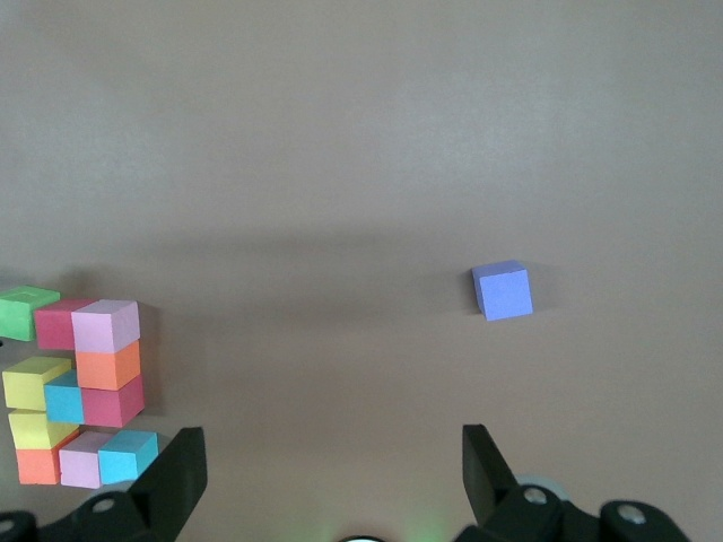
**Calculate the distance from pixel <667, 159> to pixel <89, 174>. (in meters) Leave out the unit.**
0.79

**Is pixel <667, 159> more than 1m from where the picture was taken? Reply YES or NO.**
NO

**How far are pixel <142, 197> and pixel <376, 448> from each other in meters? Leave out the unit.**
0.52

**What's the z-distance of pixel <376, 448> from the camera in meters? Leave out the unit.**
0.68

**What's the distance from my viewpoint to pixel <360, 483> in meters? Leave out the unit.**
0.69

**Please verify whether the lens is less than 0.4m from pixel <142, 197>. Reply YES or NO.**
NO

**How far is pixel <267, 259> from where the picture was taken in meters? Leave out the unit.**
0.63

**Depth reading at pixel <89, 174> in meters? Leave out the unit.**
0.63

